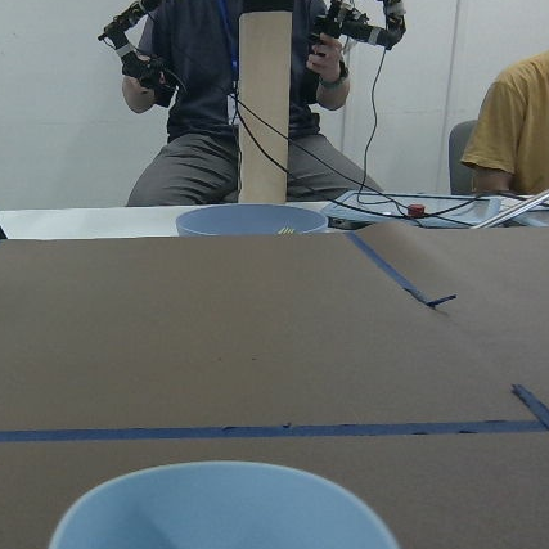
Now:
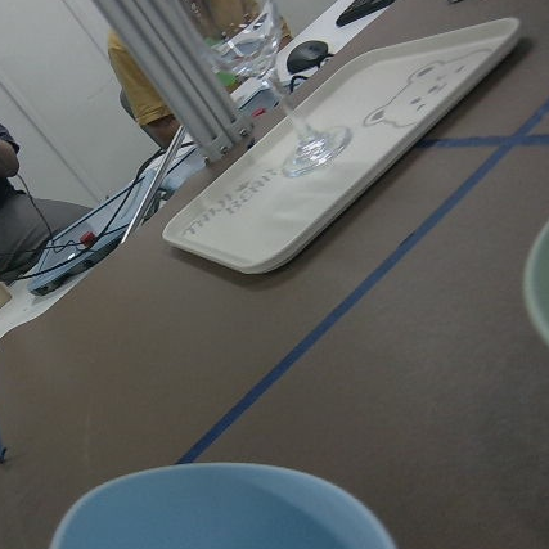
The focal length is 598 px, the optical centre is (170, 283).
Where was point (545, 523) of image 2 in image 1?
out of view
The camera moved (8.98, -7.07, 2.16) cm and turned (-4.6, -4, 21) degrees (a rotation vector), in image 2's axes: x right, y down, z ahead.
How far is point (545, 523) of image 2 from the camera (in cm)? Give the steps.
Match in image 1: out of view, so can't triangulate
Depth ≈ 20.8 cm
